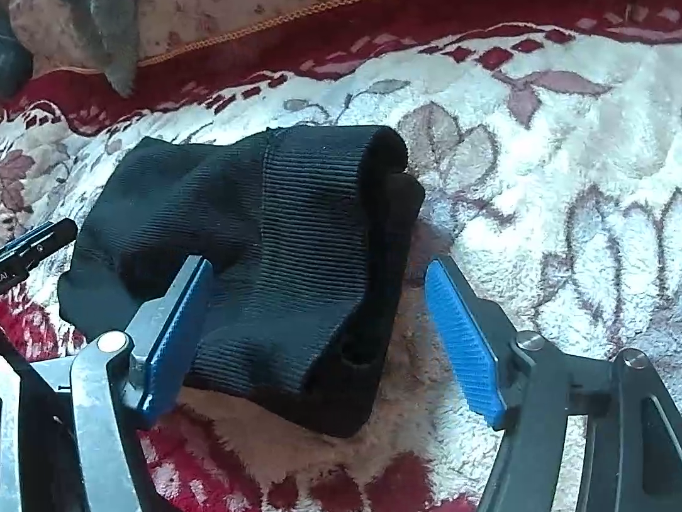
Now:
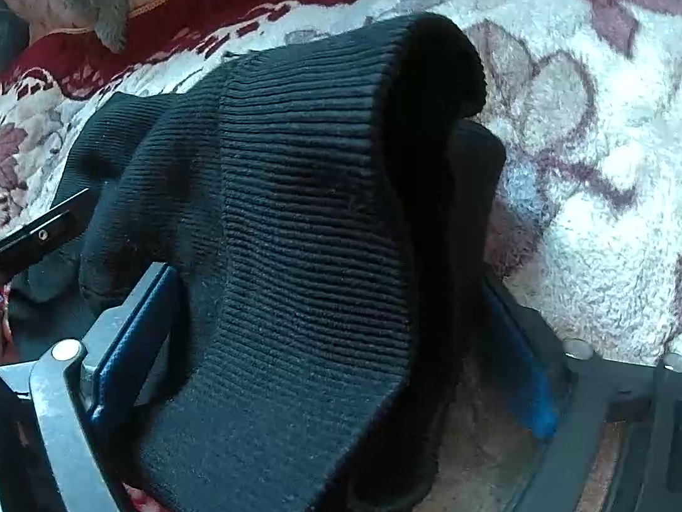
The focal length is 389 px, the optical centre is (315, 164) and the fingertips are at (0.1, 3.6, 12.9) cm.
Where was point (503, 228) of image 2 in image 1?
[427, 238]
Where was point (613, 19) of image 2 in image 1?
[523, 100]
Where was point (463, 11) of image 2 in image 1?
[416, 94]
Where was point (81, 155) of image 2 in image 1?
[120, 187]
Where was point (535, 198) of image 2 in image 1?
[449, 220]
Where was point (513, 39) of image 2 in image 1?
[449, 116]
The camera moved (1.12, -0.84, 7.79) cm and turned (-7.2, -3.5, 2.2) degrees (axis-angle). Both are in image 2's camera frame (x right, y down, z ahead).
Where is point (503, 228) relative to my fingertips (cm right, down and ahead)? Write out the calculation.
Match in image 1: (427, 238)
Lens distortion: too large to triangulate
Depth by eye ≈ 11.1 cm
Right of the camera ≈ 5.9 cm
Down from the camera ≈ 2.0 cm
From the fingertips = (right, down, depth) − fingertips = (5.9, 2.0, 11.1) − (0.1, 3.6, 12.9) = (5.8, -1.6, -1.8) cm
Is that point where the fingertips would close? no
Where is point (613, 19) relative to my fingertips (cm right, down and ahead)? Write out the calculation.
Match in image 1: (523, 100)
Lens distortion: too large to triangulate
Depth by eye ≈ 12.5 cm
Right of the camera ≈ 13.2 cm
Down from the camera ≈ -6.4 cm
From the fingertips = (right, down, depth) − fingertips = (13.2, -6.4, 12.5) − (0.1, 3.6, 12.9) = (13.1, -10.0, -0.4) cm
Is that point where the fingertips would close? no
